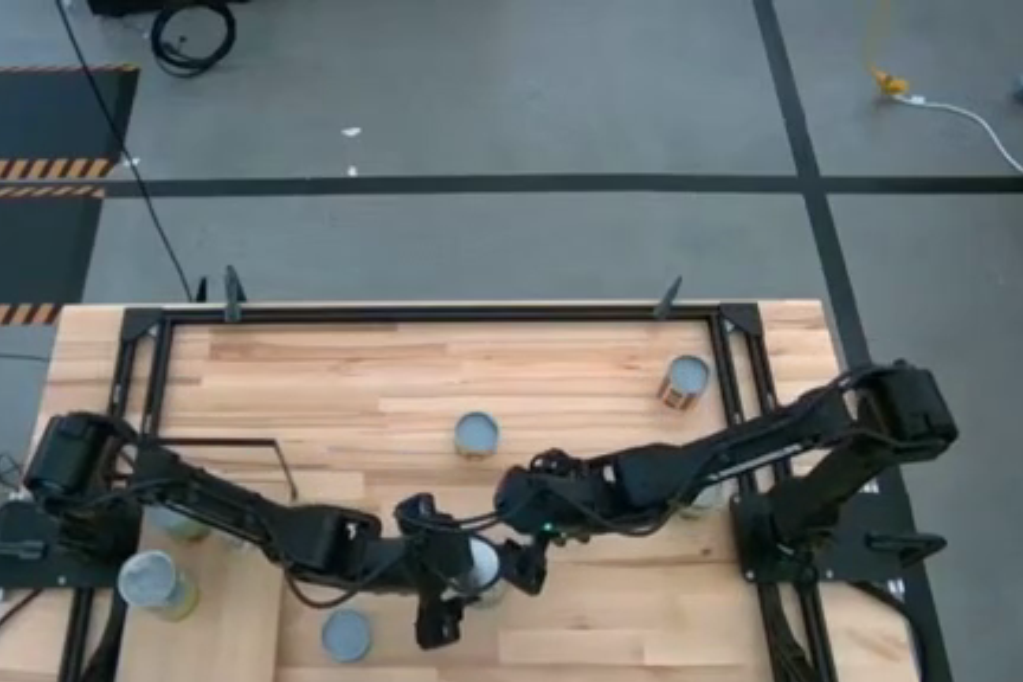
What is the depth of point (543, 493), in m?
0.773
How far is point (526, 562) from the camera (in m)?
0.876
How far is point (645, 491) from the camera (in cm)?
75.7
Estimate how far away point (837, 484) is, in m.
0.808
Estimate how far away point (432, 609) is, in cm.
87.1
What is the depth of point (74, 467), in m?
0.677
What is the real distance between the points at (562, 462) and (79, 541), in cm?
58.7
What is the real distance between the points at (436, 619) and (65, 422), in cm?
43.9
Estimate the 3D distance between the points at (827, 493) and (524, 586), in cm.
35.0
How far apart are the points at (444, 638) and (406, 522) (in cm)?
15.0
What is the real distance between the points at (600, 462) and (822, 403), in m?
0.224
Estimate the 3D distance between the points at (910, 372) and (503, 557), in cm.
45.3
